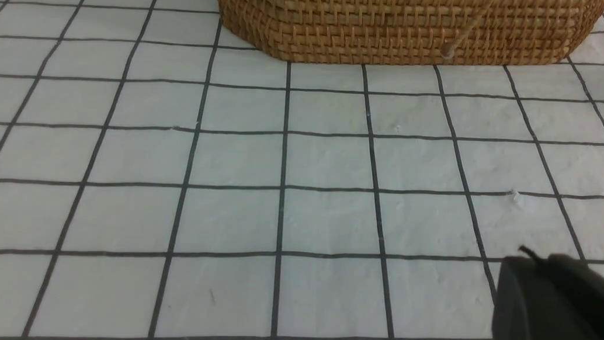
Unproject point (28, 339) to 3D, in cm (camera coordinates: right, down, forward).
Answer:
(-10.8, 6.7, 21.8)

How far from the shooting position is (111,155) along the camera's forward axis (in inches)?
11.20

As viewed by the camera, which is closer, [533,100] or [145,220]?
[145,220]

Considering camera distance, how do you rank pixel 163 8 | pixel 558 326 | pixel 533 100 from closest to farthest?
pixel 558 326 → pixel 533 100 → pixel 163 8

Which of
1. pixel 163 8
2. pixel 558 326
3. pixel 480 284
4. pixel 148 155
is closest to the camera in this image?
pixel 558 326

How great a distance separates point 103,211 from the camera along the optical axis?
0.856 feet

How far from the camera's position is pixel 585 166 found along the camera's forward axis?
290 millimetres

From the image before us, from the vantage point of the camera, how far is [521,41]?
1.090 feet

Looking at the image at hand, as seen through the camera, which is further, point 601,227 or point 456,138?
point 456,138

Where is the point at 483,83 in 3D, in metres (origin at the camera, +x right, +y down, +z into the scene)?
(0.118, -0.056, 0.335)

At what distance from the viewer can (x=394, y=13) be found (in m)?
0.314

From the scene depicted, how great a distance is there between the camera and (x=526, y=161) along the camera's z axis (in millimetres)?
290

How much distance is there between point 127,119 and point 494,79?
8.98 inches

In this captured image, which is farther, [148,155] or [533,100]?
[533,100]

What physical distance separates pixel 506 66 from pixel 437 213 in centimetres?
14.2

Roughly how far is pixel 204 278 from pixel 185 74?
144mm

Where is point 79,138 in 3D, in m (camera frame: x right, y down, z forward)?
(-0.119, -0.017, 0.292)

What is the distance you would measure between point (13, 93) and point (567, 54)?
1.152 ft

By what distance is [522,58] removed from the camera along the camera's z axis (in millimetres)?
342

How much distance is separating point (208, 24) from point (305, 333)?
0.231 m

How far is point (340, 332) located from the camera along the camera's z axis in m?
0.222

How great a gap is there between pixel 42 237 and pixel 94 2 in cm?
19.6

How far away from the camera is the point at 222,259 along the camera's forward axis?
244 millimetres
